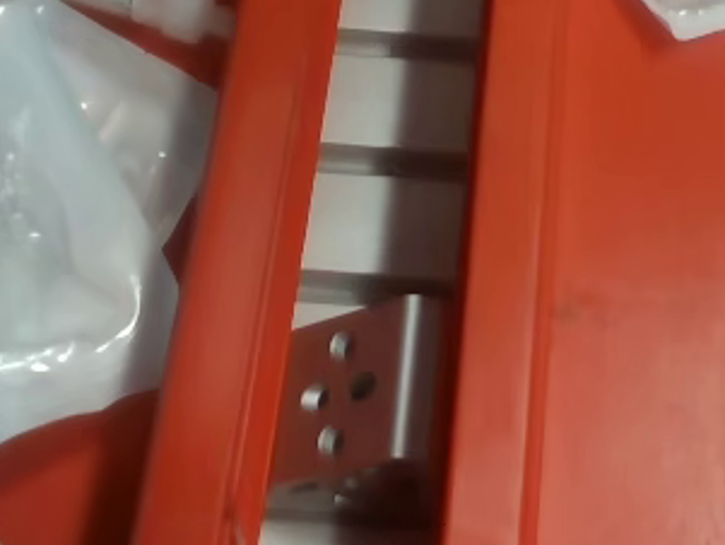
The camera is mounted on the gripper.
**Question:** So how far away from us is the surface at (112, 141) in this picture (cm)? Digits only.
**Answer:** 40.6

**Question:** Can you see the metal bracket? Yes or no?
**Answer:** yes

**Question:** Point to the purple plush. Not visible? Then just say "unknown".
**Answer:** unknown

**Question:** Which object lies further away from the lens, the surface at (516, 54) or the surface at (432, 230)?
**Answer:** surface at (432, 230)

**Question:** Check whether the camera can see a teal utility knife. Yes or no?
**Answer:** no

